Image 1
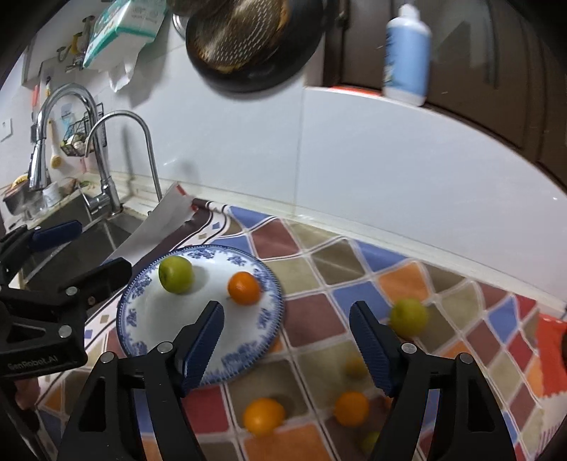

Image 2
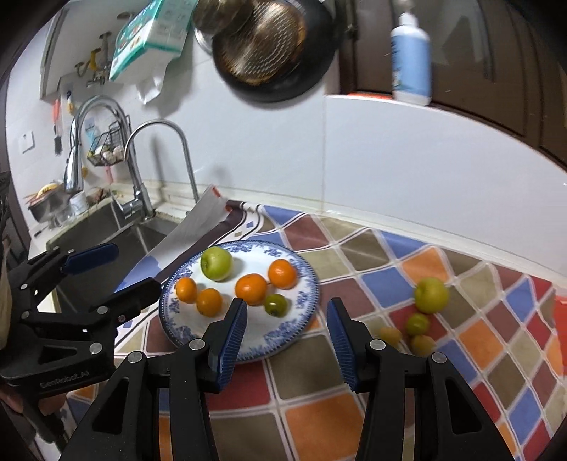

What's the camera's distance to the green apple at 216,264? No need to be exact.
11 inches.

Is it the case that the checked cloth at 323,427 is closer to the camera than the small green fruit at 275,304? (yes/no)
Yes.

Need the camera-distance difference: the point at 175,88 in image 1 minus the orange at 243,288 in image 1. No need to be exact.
2 inches.

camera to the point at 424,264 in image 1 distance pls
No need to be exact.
11 inches.

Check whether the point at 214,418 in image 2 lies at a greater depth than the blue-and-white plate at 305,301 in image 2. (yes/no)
No.

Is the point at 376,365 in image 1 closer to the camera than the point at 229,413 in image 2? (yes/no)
Yes.

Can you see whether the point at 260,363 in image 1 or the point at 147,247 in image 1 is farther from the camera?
The point at 147,247 in image 1.

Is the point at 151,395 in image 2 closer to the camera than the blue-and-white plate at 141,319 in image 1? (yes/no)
Yes.

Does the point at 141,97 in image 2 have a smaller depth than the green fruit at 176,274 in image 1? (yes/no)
No.

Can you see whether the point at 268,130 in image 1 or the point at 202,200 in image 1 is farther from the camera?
The point at 202,200 in image 1.

